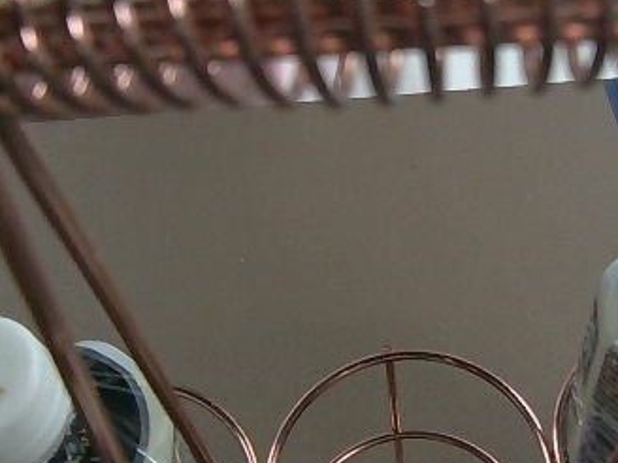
[request] distance from camera to the spot at [251, 345]? I need it in millimeters.
[reply] About 433 mm
[request] Range to the spot at [195, 328]? I need it in millimeters.
[reply] About 444 mm
[request] depth of the spot at [104, 381]
I need it in millimeters.
[reply] About 215 mm
[request] Estimate the camera's range to the spot at [100, 213]. I need it in millimeters.
[reply] About 499 mm
